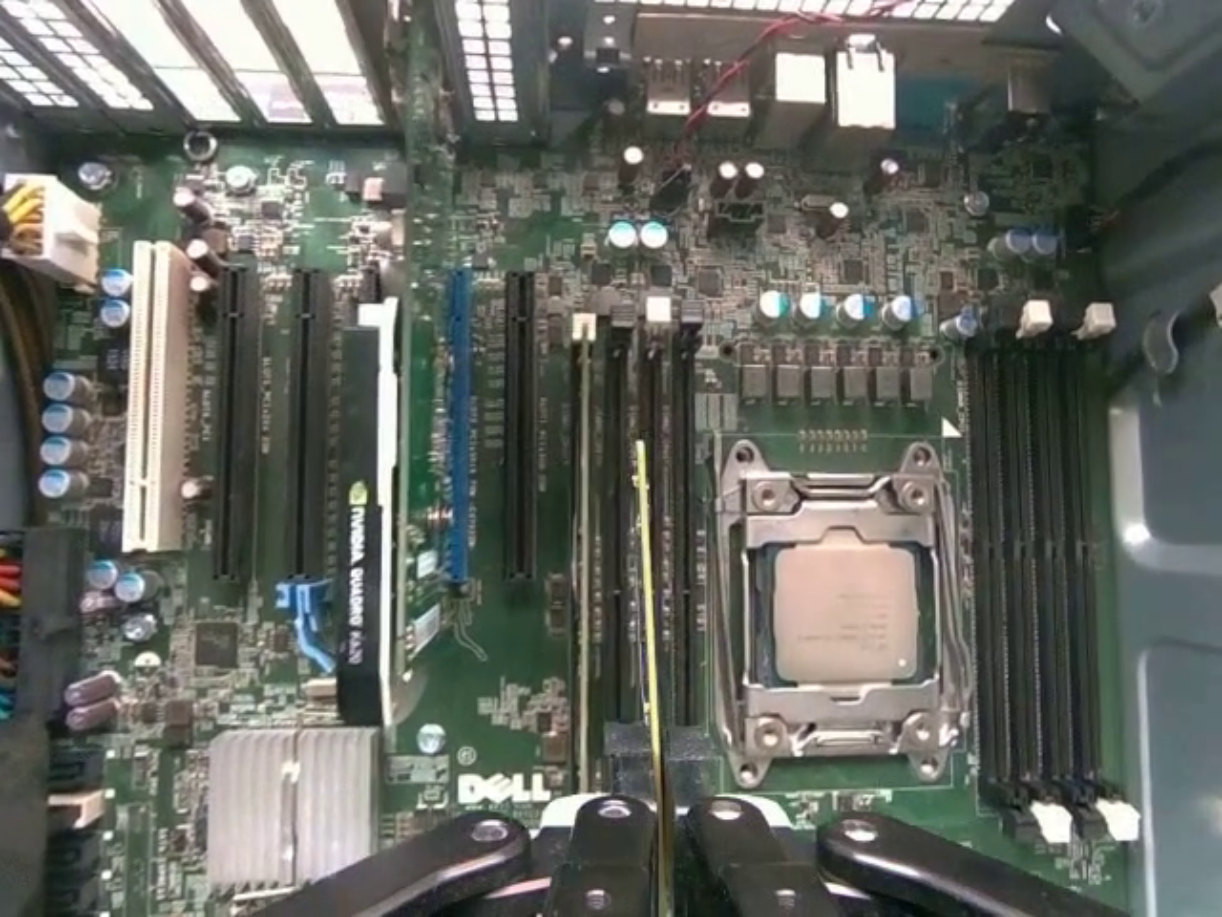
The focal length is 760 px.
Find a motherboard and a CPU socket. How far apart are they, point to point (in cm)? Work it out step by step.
Motherboard: pixel (499, 247), depth ≈ 23.0 cm
CPU socket: pixel (842, 610), depth ≈ 22.3 cm
Difference across the image ≈ 15.0 cm
Depth difference = 23.0 - 22.3 = 0.7 cm
Total distance = √(difference across the image² + depth difference²) = √(15.0² + 0.7²) = 15.0 cm
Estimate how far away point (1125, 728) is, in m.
0.231
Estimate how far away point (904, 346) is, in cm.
23.7
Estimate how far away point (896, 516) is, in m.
0.227
